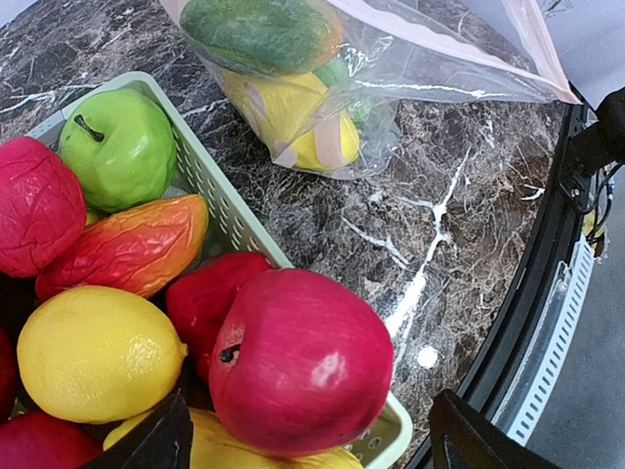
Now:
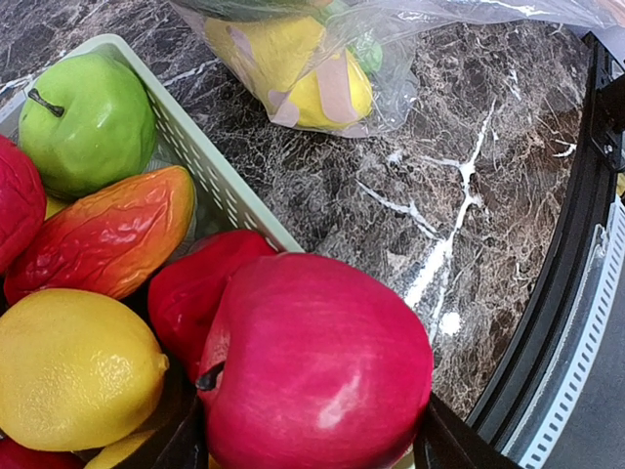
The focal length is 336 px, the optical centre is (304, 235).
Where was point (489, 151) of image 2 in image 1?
[461, 194]
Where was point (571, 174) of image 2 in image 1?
[537, 215]
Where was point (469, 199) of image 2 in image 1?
[439, 236]
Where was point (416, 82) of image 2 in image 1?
[398, 132]
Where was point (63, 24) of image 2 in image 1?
[86, 47]
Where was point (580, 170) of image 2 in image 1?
[546, 212]
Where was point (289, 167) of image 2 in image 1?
[284, 201]
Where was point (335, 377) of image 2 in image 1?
[322, 347]
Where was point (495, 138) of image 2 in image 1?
[467, 182]
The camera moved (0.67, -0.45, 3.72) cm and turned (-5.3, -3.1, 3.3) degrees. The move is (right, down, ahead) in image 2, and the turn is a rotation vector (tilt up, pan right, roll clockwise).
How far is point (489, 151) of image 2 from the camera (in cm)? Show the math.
Same point in image 1: (461, 194)
Lens distortion: too large to triangulate
Estimated depth: about 26.2 cm
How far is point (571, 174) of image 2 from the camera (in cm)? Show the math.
Same point in image 1: (537, 215)
Lens distortion: too large to triangulate
Estimated depth: about 27.6 cm
